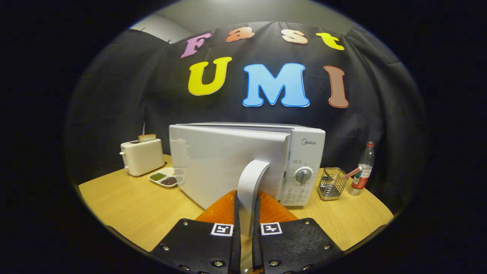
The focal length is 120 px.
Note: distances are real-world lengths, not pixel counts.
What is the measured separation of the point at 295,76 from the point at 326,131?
0.366 meters

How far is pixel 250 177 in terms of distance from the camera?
11.8 cm

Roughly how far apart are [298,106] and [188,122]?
0.632m

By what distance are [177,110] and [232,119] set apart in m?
0.397

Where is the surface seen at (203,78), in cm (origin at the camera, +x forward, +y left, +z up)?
(64.2, 26.9, 45.4)

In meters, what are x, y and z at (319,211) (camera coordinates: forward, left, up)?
(0.254, -0.207, -0.228)

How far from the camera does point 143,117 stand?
2.434ft

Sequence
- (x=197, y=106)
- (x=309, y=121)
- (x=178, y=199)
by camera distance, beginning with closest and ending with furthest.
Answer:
(x=178, y=199) < (x=309, y=121) < (x=197, y=106)

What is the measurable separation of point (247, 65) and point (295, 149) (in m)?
0.624

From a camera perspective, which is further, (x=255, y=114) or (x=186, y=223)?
(x=255, y=114)

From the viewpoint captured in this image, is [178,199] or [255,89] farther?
[255,89]

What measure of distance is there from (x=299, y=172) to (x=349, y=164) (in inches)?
23.29

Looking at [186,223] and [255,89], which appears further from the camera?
[255,89]

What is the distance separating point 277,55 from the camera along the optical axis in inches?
20.99

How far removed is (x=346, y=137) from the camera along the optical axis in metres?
0.534

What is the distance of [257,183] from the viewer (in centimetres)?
11.4

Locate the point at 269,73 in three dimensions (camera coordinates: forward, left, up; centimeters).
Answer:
(55.8, -12.0, 41.6)

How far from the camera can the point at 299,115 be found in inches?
22.24

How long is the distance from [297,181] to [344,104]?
0.594 meters

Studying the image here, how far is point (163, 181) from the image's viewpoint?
368 mm

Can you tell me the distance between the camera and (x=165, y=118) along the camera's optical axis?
0.729 metres

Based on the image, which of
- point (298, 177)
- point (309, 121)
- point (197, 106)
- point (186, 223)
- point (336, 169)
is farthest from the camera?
point (197, 106)

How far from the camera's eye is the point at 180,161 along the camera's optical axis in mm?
266
